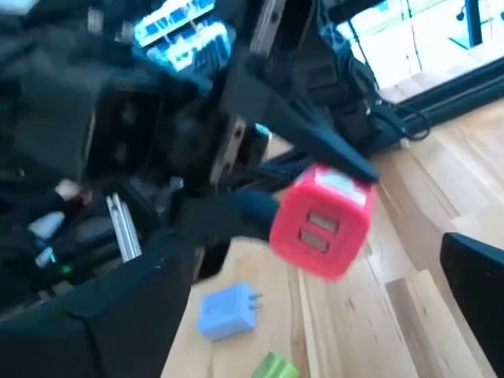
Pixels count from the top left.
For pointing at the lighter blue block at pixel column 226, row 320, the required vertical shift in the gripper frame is down.
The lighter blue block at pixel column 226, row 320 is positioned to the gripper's left.
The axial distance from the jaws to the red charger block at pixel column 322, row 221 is 0.8 inches.
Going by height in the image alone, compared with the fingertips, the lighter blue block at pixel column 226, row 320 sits lower.
